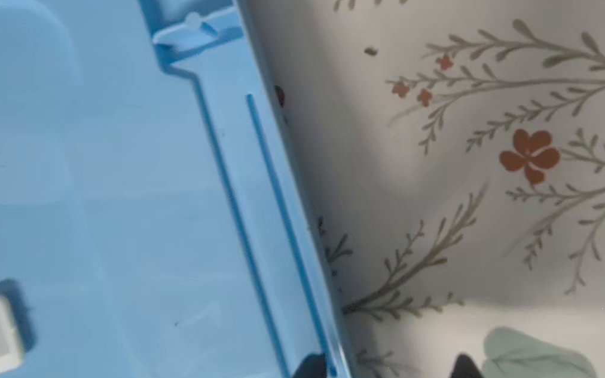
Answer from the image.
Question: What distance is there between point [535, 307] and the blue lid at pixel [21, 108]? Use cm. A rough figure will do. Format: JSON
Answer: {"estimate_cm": 14}

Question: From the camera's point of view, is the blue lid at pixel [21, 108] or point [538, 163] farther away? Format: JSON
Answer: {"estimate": "blue lid at pixel [21, 108]"}

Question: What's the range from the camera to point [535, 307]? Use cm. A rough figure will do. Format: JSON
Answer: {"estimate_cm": 10}

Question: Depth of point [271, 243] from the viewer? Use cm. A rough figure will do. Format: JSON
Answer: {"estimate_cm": 11}

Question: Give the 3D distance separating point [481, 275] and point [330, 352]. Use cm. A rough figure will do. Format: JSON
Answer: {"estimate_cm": 4}

